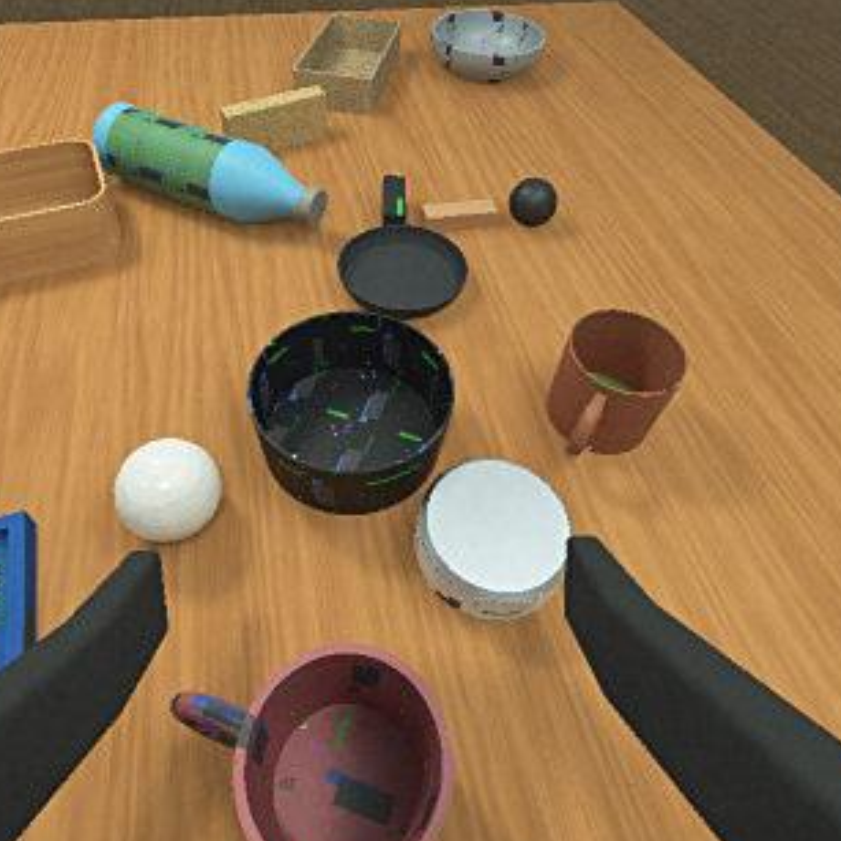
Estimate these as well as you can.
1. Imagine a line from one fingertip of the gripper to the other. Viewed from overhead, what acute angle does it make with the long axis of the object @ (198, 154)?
Around 28 deg
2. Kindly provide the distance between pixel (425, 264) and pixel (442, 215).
Around 0.05 meters
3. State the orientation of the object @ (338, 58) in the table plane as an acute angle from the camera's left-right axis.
Around 80 deg
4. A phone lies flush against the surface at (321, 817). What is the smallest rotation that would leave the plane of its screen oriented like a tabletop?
Around 0 deg
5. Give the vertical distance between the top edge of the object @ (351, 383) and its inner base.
Around 0.05 meters
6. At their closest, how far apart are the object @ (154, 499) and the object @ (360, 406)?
Around 0.03 meters
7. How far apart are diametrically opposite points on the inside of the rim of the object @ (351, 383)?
Around 0.12 meters
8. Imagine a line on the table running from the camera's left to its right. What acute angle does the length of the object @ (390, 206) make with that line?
Around 88 deg
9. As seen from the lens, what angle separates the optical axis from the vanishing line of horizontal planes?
Around 54 deg
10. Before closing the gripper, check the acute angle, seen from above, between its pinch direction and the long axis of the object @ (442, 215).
Around 10 deg
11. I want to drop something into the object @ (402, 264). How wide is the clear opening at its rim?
Around 0.10 meters
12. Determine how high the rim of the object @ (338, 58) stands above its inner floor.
Around 0.04 meters
